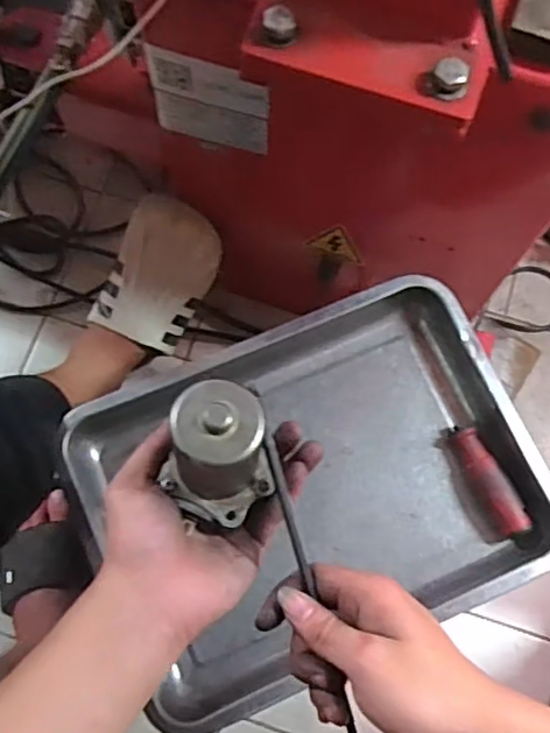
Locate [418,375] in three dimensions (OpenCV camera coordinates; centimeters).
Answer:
(14.0, 0.9, 65.4)

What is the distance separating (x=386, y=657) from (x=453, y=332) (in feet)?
1.180

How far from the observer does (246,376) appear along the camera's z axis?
62.8 cm

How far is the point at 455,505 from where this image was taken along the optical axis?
2.019 ft

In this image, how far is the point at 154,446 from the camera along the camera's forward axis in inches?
15.89

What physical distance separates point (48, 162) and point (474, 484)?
73.5cm

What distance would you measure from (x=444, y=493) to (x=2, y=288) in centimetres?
65.6

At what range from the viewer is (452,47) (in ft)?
1.404

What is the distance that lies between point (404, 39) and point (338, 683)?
387 millimetres

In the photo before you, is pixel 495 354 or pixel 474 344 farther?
pixel 495 354

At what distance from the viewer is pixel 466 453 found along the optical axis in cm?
61.4

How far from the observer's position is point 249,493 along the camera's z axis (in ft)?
1.314

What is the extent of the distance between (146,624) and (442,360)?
39.3cm

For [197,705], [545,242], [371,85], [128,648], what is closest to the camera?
[128,648]

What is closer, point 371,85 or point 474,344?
point 371,85

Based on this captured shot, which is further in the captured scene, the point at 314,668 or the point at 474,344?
the point at 474,344

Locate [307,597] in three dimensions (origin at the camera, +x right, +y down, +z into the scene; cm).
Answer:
(1.8, 13.1, 37.9)

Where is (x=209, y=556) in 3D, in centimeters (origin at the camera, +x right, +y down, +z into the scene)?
(-3.8, 11.2, 39.2)

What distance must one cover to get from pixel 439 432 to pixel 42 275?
2.028 feet

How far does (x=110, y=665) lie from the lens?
1.088ft

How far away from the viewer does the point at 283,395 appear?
0.639 metres

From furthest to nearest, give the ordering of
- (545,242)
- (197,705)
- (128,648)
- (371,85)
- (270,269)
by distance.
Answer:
1. (545,242)
2. (270,269)
3. (197,705)
4. (371,85)
5. (128,648)

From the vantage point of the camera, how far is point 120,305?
30.13 inches
